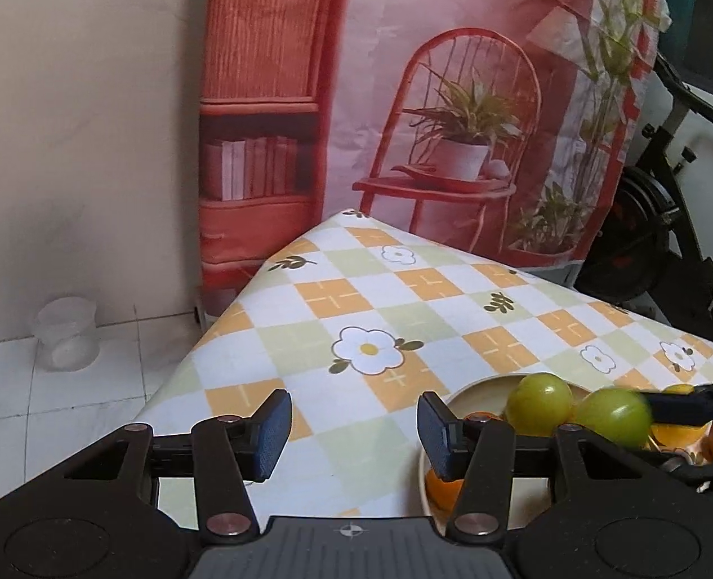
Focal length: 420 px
far object the cream plate at (468,391) vs the exercise bike at (699,258):
exercise bike
camera depth of the plastic tub at (65,334) (millimeters):
811
excess range of pixel (108,198) relative to the checked tablecloth at (417,315) (millimeters):
438
pixel (272,329) camera distance (millimeters):
325
pixel (304,254) depth estimate (millimeters):
435
pixel (587,336) z-depth (millimeters):
395
pixel (147,115)-pixel (276,46) closer to camera:
pixel (276,46)
distance the checked tablecloth at (417,315) to the exercise bike at (699,258) (millimeters):
1161
